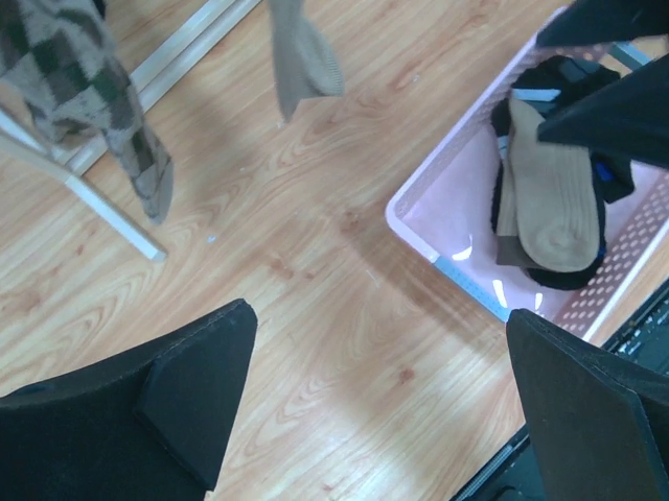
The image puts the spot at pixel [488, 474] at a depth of 43.0 centimetres.
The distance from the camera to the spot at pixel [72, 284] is 48.8 centimetres.
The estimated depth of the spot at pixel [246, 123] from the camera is 51.4 centimetres.
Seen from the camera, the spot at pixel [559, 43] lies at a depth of 27.9 centimetres.
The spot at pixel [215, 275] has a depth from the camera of 48.2 centimetres.
